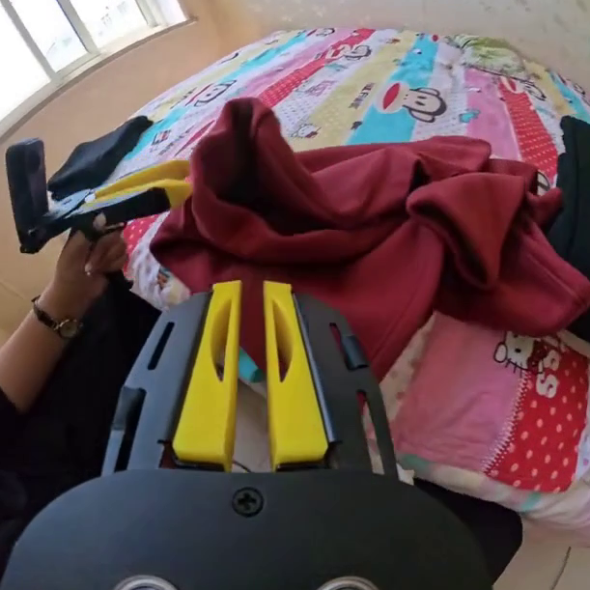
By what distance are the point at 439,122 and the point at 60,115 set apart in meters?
1.803

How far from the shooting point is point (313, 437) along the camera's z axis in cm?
6.4

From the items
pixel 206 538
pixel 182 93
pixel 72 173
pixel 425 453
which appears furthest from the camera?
pixel 182 93

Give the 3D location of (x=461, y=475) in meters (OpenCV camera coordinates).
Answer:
(0.212, 0.214, 0.258)

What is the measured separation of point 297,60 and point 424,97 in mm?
646

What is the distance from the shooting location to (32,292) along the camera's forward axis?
48.37 inches

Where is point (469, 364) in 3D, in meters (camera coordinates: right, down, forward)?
(0.206, 0.079, 0.280)

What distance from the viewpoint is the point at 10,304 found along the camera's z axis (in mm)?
1122

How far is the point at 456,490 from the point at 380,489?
1.164ft

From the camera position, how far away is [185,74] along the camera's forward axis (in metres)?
1.387

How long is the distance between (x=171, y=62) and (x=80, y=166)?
1.286 metres

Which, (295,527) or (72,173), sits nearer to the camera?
(295,527)

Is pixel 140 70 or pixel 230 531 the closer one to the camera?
pixel 230 531

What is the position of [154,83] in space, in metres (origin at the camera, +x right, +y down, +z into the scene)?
(-0.842, -1.372, 1.265)

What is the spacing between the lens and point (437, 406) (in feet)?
0.898

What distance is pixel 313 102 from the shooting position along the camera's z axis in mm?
672

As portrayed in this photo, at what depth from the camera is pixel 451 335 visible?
30.3cm

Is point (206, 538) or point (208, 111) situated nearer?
point (206, 538)

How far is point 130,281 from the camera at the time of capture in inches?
18.12

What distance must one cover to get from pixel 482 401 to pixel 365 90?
2.761 feet

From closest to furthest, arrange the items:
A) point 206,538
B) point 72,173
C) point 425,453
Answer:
point 206,538
point 425,453
point 72,173

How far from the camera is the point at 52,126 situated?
0.935 metres

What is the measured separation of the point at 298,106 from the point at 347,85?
8.21 inches
